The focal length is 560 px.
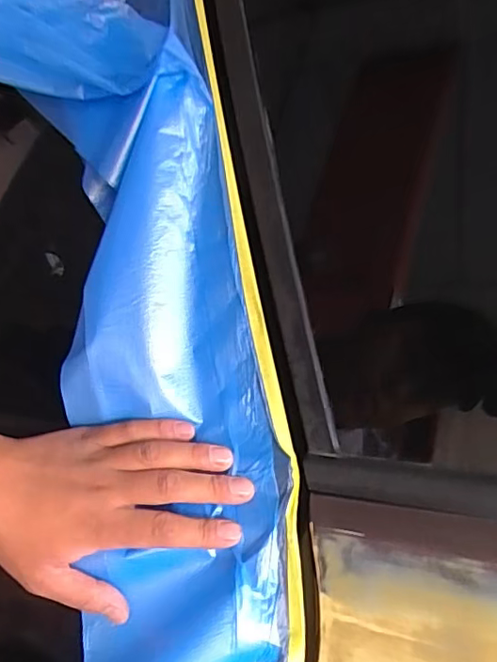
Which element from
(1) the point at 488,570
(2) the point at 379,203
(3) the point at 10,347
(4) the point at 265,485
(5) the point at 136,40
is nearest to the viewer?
(1) the point at 488,570

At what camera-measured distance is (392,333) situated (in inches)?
25.97

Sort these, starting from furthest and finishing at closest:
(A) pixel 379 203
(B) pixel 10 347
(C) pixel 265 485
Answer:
(A) pixel 379 203 → (B) pixel 10 347 → (C) pixel 265 485

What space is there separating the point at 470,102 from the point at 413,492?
0.81 metres

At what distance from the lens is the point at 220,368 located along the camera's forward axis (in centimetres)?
38.7

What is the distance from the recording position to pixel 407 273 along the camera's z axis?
1.24m

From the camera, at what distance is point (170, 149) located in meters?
0.39

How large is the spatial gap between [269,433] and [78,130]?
25.9 cm

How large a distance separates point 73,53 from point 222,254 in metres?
0.17

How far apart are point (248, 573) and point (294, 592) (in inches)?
1.24

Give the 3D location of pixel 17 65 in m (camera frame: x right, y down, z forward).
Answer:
(-0.160, -0.177, 0.399)

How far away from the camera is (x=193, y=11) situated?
17.11 inches

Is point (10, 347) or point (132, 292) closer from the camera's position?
point (132, 292)

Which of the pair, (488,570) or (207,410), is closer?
(488,570)

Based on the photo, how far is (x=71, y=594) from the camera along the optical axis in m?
0.33

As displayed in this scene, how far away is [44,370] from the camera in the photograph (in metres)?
0.64

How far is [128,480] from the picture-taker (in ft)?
1.11

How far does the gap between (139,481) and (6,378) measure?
0.37 m

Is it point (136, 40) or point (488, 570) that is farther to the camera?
point (136, 40)

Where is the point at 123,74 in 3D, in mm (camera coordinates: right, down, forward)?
(-86, -167, 397)

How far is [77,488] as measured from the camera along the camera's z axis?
329mm

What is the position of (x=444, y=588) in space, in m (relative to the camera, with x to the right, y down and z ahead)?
(0.112, 0.149, 0.312)

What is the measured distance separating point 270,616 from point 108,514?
11.8cm
